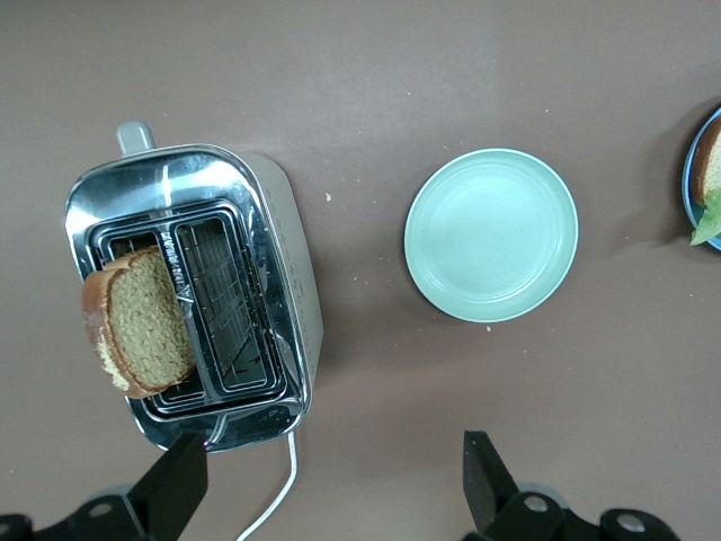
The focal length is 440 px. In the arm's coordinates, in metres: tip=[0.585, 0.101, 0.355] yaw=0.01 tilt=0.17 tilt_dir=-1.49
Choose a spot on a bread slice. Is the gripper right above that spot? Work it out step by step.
Bread slice: at (136, 329)
Where the gripper would land: (351, 250)
Gap right in the picture ≈ -0.151 m
Gap up in the picture ≈ -0.011 m
Picture right, in the arm's axes = (cos(yaw), sin(yaw)) = (cos(0.01), sin(0.01)) = (1.000, 0.010)
Picture up, in the arm's axes = (-sin(yaw), cos(yaw)) = (-0.010, 1.000)
Move = gap right × picture right + gap up × picture up = -0.151 × (1.000, 0.010) + (-0.011) × (-0.010, 1.000) = (-0.151, -0.013) m
Goal = tip + move = (0.585, 0.101) + (-0.151, -0.013) = (0.434, 0.088) m
Distance to move = √((-0.151)² + (-0.013)²) = 0.152 m
Lined up (within 0.02 m)? 0.152 ≥ 0.02, so no
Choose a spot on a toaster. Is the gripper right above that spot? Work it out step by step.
Toaster: at (216, 207)
Where the gripper would land: (351, 250)
Gap right in the picture ≈ -0.093 m
Gap up in the picture ≈ 0.071 m
Picture right, in the arm's axes = (cos(yaw), sin(yaw)) = (cos(0.01), sin(0.01)) = (1.000, 0.010)
Picture up, in the arm's axes = (-sin(yaw), cos(yaw)) = (-0.010, 1.000)
Move = gap right × picture right + gap up × picture up = -0.093 × (1.000, 0.010) + 0.071 × (-0.010, 1.000) = (-0.094, 0.070) m
Goal = tip + move = (0.585, 0.101) + (-0.094, 0.070) = (0.491, 0.171) m
Distance to move = √((-0.094)² + 0.070²) = 0.117 m
Lined up (within 0.02 m)? 0.117 ≥ 0.02, so no
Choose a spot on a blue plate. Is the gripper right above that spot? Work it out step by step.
Blue plate: at (491, 225)
Where the gripper would land: (351, 250)
Gap right in the picture ≈ 0.165 m
Gap up in the picture ≈ 0.026 m
Picture right, in the arm's axes = (cos(yaw), sin(yaw)) = (cos(0.01), sin(0.01)) = (1.000, 0.010)
Picture up, in the arm's axes = (-sin(yaw), cos(yaw)) = (-0.010, 1.000)
Move = gap right × picture right + gap up × picture up = 0.165 × (1.000, 0.010) + 0.026 × (-0.010, 1.000) = (0.165, 0.028) m
Goal = tip + move = (0.585, 0.101) + (0.165, 0.028) = (0.750, 0.129) m
Distance to move = √(0.165² + 0.028²) = 0.167 m
Lined up (within 0.02 m)? 0.167 ≥ 0.02, so no
